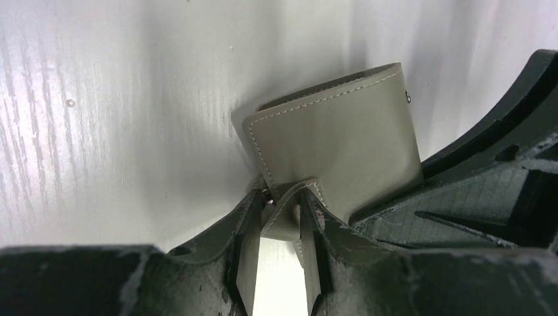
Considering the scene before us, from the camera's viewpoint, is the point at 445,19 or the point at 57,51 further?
the point at 445,19

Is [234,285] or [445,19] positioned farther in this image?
[445,19]

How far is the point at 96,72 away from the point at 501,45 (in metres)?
0.28

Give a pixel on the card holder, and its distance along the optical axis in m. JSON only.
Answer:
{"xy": [335, 141], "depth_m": 0.135}

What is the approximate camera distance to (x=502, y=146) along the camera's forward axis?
120mm

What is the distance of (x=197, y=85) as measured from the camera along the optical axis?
0.407 ft

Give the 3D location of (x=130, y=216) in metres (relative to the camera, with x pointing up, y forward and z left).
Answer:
(-0.026, 0.125, 0.068)

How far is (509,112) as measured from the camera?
131 millimetres

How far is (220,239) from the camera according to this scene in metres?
0.08

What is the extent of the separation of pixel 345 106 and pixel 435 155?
0.07 metres

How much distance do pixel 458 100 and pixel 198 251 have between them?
225 mm

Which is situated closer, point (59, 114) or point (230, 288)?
point (230, 288)

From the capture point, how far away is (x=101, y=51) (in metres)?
0.10

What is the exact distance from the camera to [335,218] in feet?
0.33

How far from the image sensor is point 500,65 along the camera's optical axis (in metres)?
0.23

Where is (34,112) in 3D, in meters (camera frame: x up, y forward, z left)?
(0.017, 0.100, 0.089)

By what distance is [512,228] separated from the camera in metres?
0.13

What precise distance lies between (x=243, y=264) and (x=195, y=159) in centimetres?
6.2
